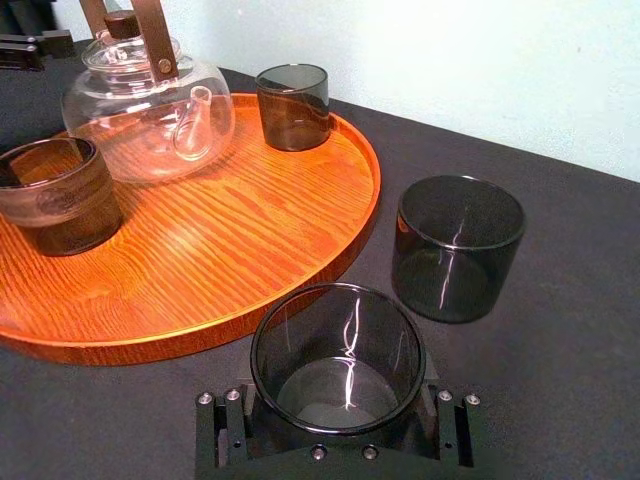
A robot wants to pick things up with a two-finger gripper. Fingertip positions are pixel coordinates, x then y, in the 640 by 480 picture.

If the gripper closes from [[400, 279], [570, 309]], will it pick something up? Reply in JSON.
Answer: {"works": false, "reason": "slips"}

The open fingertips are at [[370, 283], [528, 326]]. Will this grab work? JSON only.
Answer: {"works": false, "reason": "slips"}

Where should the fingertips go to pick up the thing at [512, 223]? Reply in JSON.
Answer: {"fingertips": [[377, 227], [530, 262]]}

